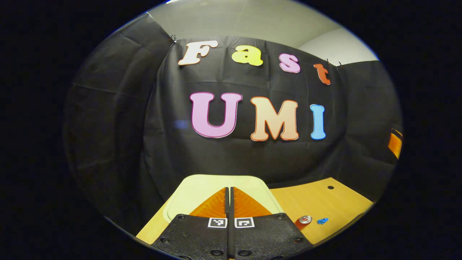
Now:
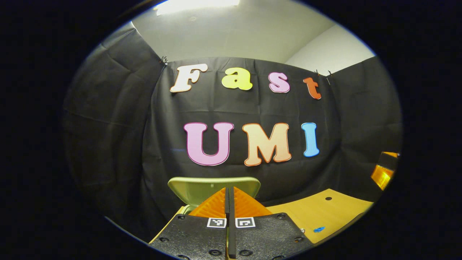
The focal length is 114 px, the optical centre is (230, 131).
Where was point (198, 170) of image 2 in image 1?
[201, 143]
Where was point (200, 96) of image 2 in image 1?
[208, 68]
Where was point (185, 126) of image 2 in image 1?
[192, 96]
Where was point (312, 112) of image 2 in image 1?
[321, 95]
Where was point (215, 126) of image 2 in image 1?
[222, 96]
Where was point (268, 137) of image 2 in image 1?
[277, 112]
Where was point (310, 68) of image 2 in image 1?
[321, 56]
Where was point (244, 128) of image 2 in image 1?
[252, 100]
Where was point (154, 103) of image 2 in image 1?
[161, 75]
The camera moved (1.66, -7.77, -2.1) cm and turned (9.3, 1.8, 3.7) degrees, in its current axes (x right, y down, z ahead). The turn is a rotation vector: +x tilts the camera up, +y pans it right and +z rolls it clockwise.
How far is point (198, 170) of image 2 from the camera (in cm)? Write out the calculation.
Match in image 1: (201, 143)
Lens distortion: too large to triangulate
Depth ~ 62.4 cm
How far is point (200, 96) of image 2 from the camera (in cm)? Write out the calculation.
Match in image 1: (208, 68)
Lens distortion: too large to triangulate
Depth ~ 70.2 cm
